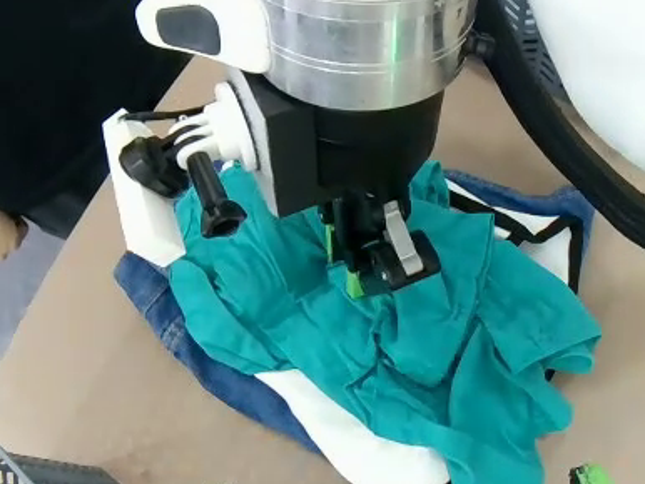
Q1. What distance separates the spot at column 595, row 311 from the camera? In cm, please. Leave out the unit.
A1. 39.8

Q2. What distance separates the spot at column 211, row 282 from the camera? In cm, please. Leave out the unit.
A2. 39.8

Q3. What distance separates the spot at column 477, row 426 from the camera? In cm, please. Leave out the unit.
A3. 31.3

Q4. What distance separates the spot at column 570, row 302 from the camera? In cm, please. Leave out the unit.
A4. 35.3

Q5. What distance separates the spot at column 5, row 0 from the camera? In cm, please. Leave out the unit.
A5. 50.5

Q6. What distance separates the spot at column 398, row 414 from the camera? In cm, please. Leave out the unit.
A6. 31.5

